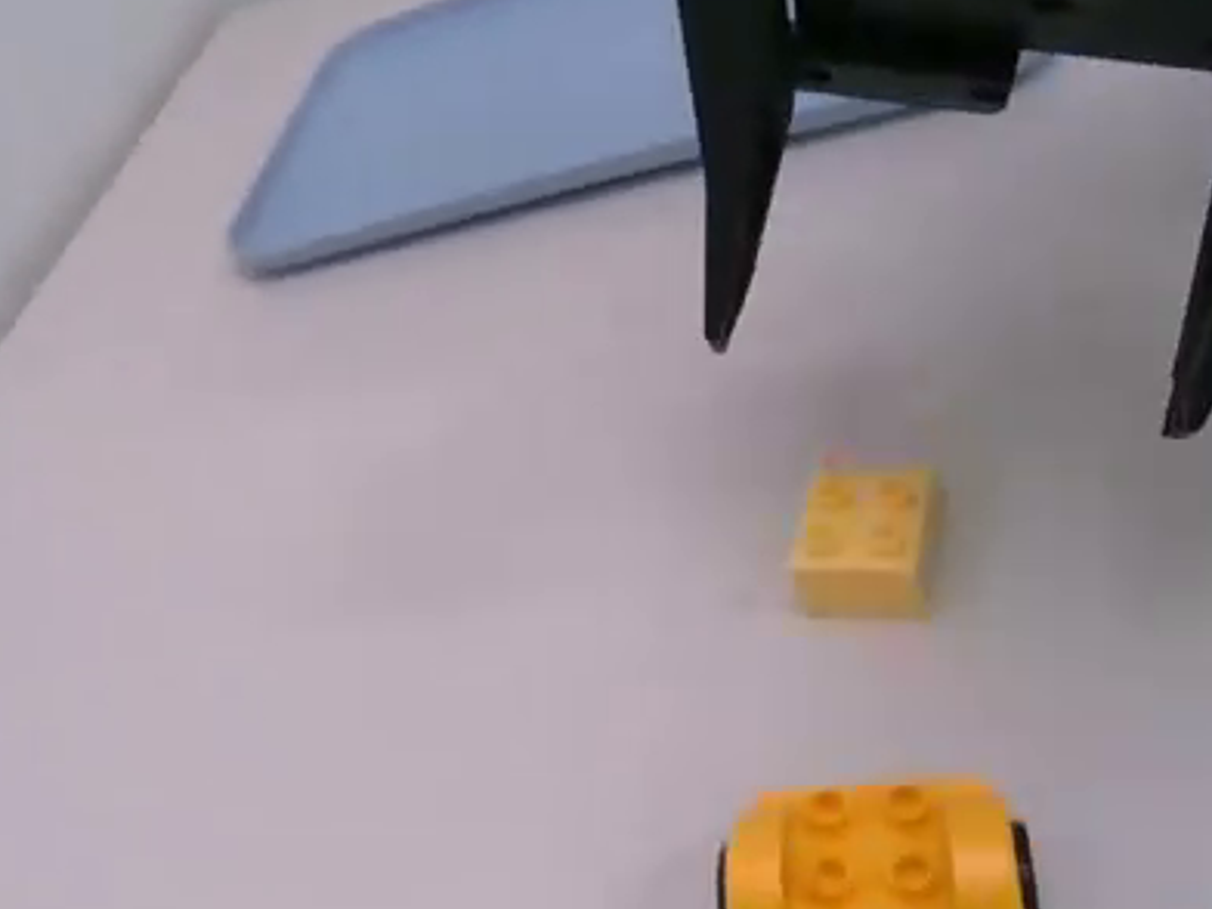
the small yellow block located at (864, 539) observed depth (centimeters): 30.5
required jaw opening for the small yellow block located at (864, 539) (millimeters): 33
